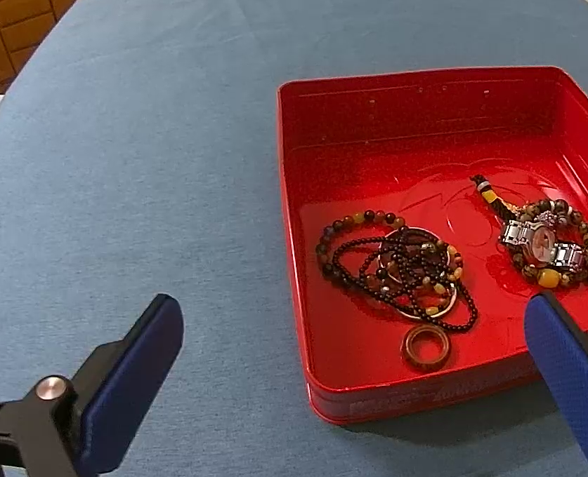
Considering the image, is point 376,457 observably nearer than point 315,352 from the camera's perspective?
Yes

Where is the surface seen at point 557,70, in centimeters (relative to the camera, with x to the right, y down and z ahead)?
(22.0, -13.6, 29.1)

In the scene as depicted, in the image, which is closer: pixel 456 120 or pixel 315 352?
pixel 315 352

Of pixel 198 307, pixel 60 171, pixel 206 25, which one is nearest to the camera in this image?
pixel 198 307

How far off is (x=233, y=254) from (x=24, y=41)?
219.7 centimetres

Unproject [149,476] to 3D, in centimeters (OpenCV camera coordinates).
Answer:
(-8.4, 13.6, 20.6)

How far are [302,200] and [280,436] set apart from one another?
0.553ft

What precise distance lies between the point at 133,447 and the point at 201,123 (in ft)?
0.922

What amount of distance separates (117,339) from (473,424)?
21.9 cm

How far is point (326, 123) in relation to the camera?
32.5 cm

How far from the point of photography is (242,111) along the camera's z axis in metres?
0.388

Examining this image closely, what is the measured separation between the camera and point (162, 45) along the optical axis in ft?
1.597

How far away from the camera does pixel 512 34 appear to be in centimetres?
46.7

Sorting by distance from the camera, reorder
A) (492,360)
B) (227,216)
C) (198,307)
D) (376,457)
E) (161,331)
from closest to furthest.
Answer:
(161,331) < (492,360) < (376,457) < (198,307) < (227,216)

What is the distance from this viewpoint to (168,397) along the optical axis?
0.770 feet

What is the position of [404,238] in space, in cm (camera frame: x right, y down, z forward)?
(7.2, 0.1, 27.6)

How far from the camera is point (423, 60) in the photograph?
42.8 centimetres

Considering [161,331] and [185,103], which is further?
[185,103]

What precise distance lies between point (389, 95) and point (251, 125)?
0.128 meters

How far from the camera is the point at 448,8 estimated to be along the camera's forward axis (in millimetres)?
519

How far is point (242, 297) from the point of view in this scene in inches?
10.70

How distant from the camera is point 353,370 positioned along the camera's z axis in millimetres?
238

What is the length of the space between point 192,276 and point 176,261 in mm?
19
